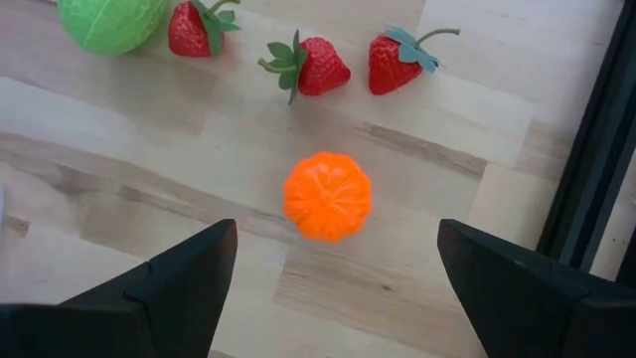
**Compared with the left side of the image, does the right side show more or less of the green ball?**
Less

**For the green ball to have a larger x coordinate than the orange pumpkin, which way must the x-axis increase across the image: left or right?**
Left

